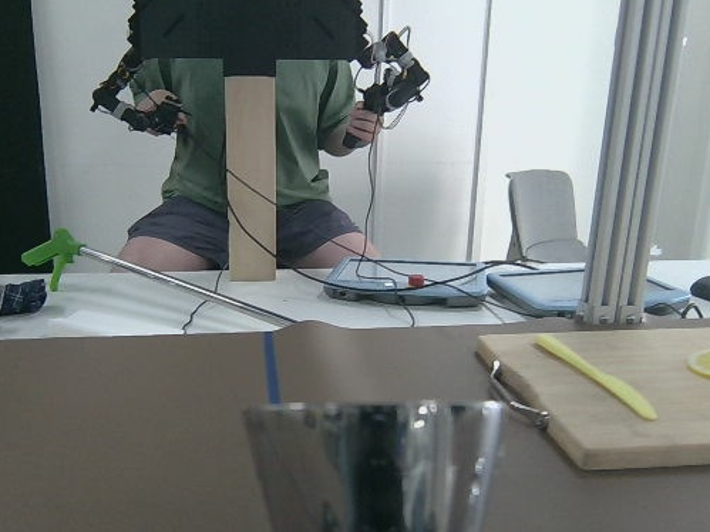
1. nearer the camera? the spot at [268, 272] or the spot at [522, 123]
The spot at [268, 272]
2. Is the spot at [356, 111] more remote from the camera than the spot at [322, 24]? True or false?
True
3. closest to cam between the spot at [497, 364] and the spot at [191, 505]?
The spot at [191, 505]
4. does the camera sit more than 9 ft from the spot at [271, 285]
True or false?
False
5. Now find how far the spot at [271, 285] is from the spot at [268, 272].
Approximately 0.1 ft
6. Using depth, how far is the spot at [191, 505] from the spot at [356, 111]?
Approximately 4.0 ft
